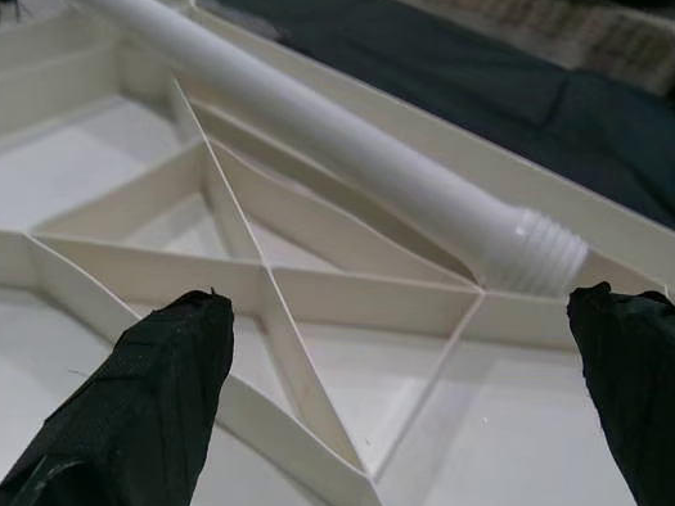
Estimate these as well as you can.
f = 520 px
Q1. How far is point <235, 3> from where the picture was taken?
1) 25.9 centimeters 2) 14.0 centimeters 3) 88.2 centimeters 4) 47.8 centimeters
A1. 4)

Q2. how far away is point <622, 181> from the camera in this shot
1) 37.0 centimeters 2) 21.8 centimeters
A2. 1)

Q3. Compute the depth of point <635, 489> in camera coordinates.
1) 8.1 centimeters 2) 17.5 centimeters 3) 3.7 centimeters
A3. 1)

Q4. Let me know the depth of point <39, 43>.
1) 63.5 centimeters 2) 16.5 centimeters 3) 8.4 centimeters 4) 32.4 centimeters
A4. 4)

